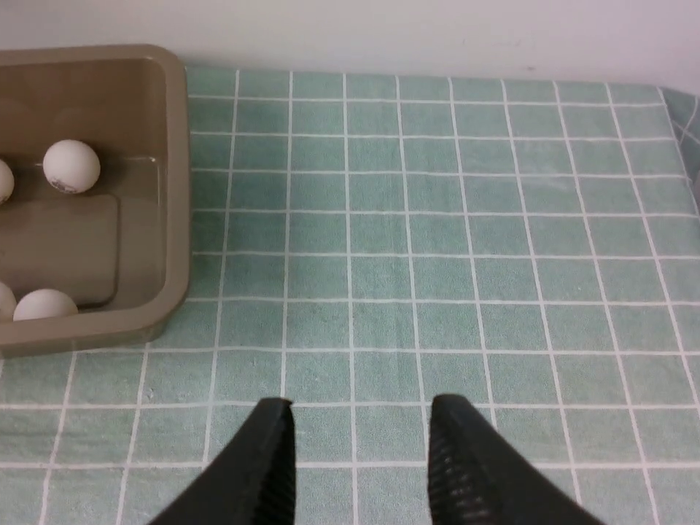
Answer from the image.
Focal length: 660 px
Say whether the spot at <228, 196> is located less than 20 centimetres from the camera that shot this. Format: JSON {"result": false}
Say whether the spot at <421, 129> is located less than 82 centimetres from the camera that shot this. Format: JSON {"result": true}
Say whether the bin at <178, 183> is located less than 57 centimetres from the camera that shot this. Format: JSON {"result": true}
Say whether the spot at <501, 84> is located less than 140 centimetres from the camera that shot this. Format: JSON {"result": true}
